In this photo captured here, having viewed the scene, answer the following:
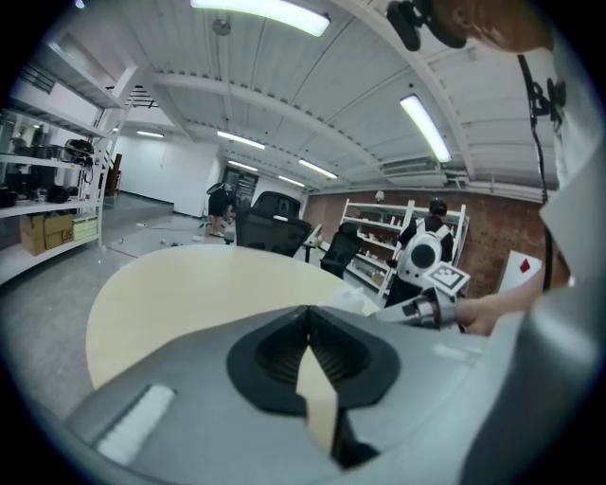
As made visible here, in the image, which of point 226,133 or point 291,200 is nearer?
point 291,200

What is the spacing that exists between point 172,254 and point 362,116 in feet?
8.013

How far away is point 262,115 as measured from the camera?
199.6 cm

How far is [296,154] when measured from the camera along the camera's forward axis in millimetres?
3437

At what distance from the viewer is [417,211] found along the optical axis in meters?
2.050

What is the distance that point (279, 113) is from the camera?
171.5cm

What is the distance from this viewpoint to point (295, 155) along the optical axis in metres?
3.494

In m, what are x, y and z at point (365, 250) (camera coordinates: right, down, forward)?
(1.402, 0.284, 3.121)

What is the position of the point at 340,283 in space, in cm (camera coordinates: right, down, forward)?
(17.0, 21.8, 65.4)

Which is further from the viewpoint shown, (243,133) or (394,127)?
(243,133)

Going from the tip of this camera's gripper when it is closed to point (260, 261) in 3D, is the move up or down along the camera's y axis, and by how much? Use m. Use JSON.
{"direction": "down", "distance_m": 0.058}

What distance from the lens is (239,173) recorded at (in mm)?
4073

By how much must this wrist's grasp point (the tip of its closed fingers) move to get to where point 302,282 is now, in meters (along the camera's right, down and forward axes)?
(-0.018, 0.128, 0.456)

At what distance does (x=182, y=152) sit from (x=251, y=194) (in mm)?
2452

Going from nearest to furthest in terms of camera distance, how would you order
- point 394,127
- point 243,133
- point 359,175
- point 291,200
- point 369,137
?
1. point 291,200
2. point 394,127
3. point 369,137
4. point 243,133
5. point 359,175

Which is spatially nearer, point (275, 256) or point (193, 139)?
point (275, 256)

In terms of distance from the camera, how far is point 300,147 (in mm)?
2965

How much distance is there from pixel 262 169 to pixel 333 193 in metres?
2.377

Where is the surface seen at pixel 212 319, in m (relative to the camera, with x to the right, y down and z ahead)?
(-0.189, 0.168, 0.240)

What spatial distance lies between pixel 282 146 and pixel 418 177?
3.031m

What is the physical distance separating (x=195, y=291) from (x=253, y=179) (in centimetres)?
465.4

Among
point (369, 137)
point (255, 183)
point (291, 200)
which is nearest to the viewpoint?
point (291, 200)

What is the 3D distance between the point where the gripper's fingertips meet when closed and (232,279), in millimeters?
399

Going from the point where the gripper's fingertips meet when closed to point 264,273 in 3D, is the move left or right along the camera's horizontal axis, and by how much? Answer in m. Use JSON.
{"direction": "left", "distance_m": 0.167}

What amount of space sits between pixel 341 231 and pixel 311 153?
260.6 centimetres

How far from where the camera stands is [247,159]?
13.071 ft

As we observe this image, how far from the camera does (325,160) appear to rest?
3.341m
